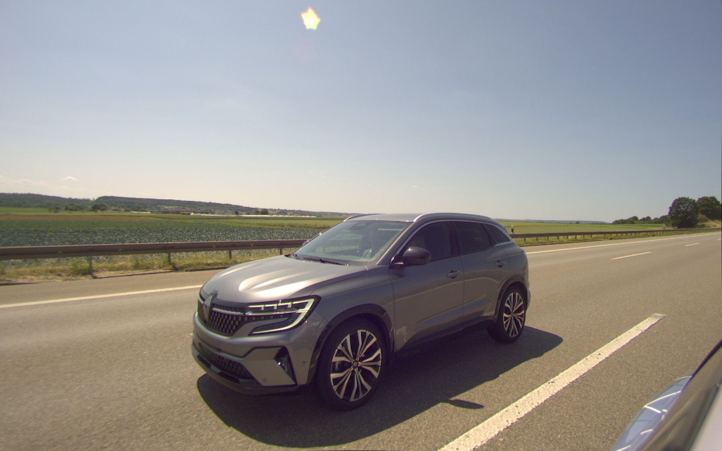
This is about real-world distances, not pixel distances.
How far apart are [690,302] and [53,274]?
48.5 ft

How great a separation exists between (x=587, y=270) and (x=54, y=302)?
45.9ft

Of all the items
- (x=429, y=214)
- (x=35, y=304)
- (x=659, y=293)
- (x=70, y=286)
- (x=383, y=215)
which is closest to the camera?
(x=429, y=214)

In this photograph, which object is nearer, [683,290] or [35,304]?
[35,304]

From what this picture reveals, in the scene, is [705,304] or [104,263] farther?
[104,263]

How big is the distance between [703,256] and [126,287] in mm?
22943

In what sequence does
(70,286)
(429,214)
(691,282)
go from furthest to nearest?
(691,282), (70,286), (429,214)

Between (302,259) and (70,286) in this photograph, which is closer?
(302,259)

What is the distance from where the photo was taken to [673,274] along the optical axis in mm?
11000

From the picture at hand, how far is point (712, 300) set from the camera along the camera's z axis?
7.24m

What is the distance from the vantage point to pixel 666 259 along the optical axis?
15.5 m

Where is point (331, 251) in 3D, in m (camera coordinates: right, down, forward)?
(-0.32, 0.38, 4.84)

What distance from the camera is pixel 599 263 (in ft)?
45.5

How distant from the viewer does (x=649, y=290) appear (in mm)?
8348

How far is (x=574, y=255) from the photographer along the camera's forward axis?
17204 mm

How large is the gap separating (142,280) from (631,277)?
13.2 meters

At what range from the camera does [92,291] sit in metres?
8.17

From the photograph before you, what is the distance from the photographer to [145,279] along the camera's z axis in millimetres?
9635

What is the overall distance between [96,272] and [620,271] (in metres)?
15.6

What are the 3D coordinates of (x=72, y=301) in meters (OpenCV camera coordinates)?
(-5.35, 1.45, 7.04)

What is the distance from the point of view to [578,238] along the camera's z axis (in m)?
32.2

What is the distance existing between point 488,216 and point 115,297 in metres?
7.17

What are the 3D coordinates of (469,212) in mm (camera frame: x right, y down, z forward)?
(1399, -109, 4614)
